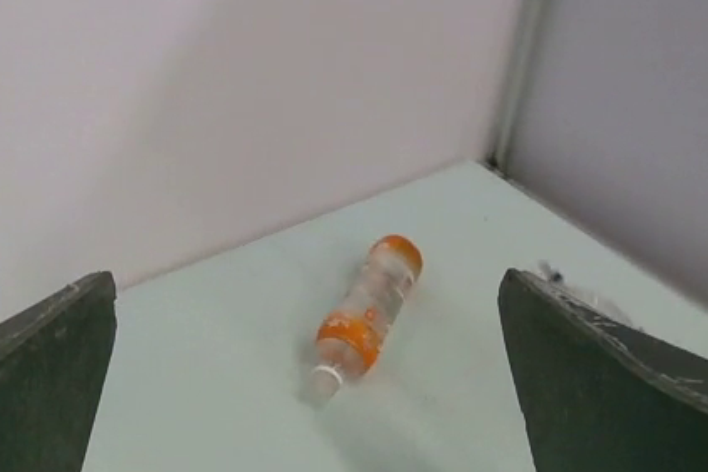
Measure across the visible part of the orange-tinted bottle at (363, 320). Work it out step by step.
True size ≈ 5.5 cm
Edge pixels: (339, 308), (387, 332)
Size in pixels = √((387 − 339)² + (332 − 308)²) = 54 px
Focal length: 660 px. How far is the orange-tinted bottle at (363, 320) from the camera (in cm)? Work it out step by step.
Distance from the camera = focal length × true size ÷ size in pixels = 660 × 5.5 ÷ 54 = 67.2 cm
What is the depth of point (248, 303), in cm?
74.8
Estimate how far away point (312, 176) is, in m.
0.844
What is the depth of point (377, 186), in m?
0.930
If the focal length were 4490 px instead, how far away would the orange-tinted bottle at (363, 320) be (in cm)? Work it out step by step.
Distance from the camera = focal length × true size ÷ size in pixels = 4490 × 5.5 ÷ 54 = 457.3 cm
